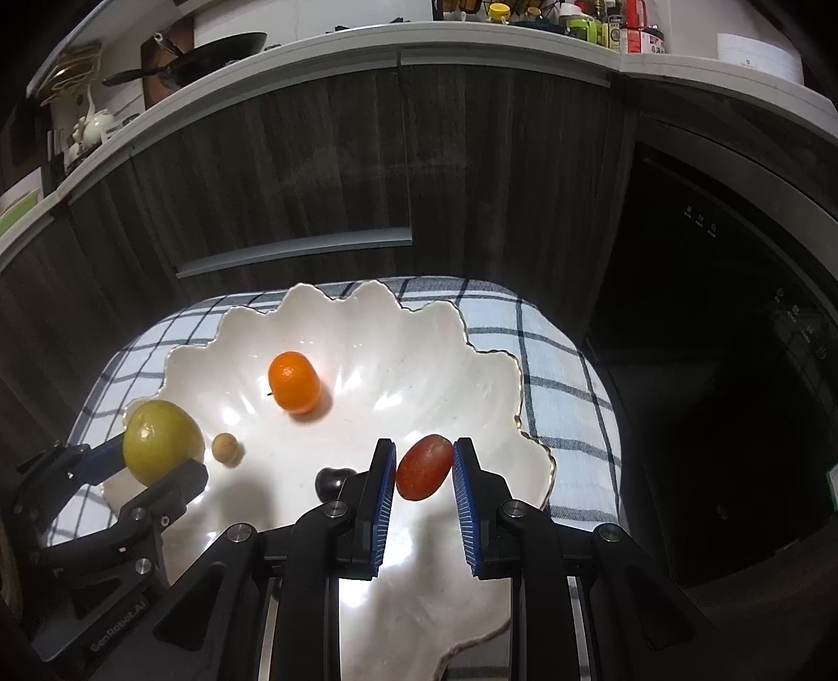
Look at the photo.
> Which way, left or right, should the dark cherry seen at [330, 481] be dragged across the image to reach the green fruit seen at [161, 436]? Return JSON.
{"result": "left"}
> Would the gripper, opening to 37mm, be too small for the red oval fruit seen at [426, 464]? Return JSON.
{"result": false}
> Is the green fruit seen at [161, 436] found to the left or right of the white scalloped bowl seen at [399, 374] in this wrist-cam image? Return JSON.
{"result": "left"}
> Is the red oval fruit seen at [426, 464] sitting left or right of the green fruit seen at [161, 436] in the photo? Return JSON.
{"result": "right"}
